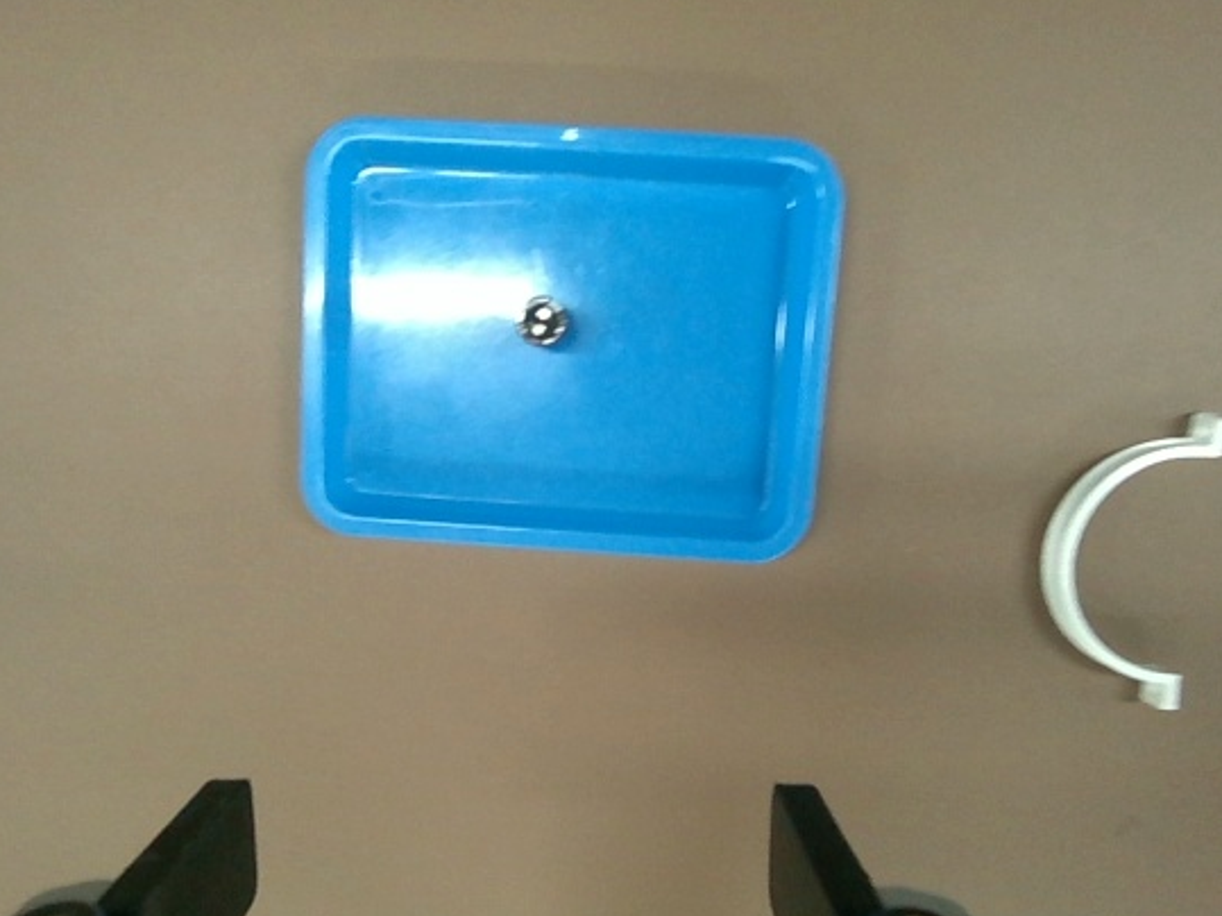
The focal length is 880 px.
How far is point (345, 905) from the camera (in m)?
0.655
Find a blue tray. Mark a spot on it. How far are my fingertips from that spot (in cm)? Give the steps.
Where the fingertips would meet: pixel (512, 834), depth ≈ 16.4 cm
Blue tray: pixel (345, 436), depth ≈ 59.5 cm
Ahead = object depth - fingertip depth = 59.5 - 16.4 = 43.1 cm
Right of the fingertips ≈ -14.0 cm
Down from the fingertips ≈ -10.7 cm
Distance = sqrt(ahead^2 + right^2 + down^2) = sqrt(43.1^2 + (-14.0)^2 + (-10.7)^2) = 46.6 cm
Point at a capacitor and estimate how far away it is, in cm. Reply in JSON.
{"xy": [542, 323], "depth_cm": 53.3}
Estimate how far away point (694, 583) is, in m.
0.607
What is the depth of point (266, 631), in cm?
62.3
